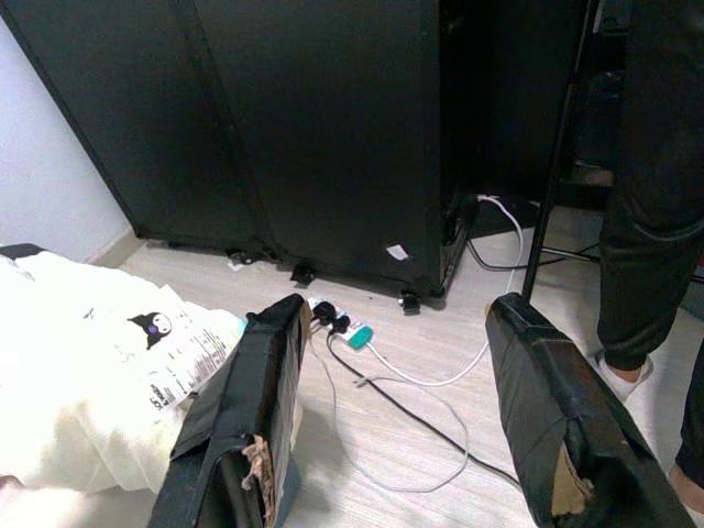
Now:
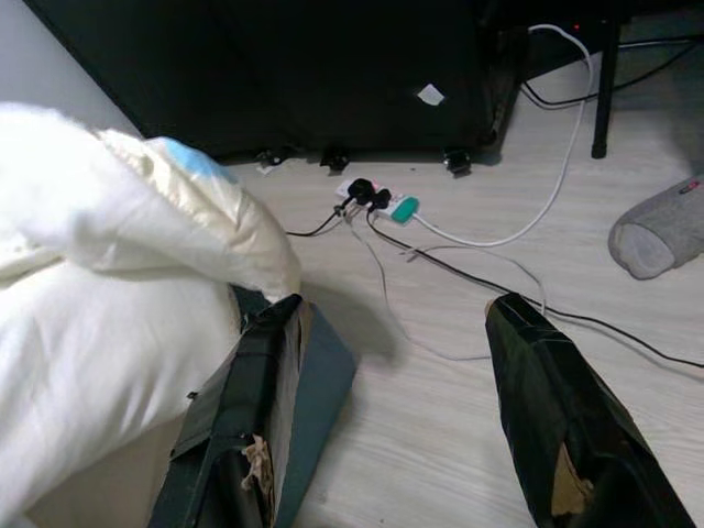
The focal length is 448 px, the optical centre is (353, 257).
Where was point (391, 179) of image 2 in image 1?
[350, 304]
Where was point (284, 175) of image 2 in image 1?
[253, 276]
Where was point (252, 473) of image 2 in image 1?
on the gripper
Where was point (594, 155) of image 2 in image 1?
hidden
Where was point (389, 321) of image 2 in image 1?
[335, 443]
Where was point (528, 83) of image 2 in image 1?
[473, 241]
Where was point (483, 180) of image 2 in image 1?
[428, 323]
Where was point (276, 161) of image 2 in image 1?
[248, 261]
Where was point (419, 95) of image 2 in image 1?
[388, 249]
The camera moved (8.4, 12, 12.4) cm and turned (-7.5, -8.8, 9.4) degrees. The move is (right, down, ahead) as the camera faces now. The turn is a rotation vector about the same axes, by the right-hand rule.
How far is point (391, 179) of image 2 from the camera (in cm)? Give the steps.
Match in image 1: (350, 304)
Lens distortion: small
Corrected for the turn = (350, 304) rotated by (7.5, 8.8, -9.4) degrees = (422, 240)
Disparity in y = 240 − 179 = 61 px
Pixels from centre = 240 − 257 = -17 px
Depth = (focal length × move down − pixels from centre × move ahead) ÷ disparity = (448 × 12 − (-17) × 12.4) ÷ 61 = (5376 − (-210.8)) ÷ 61 = 5586.8 ÷ 61 = 91.6 cm
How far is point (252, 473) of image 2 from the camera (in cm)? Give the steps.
Match in image 1: it moves with the camera, so can't triangulate
Depth ≈ 6.2 cm
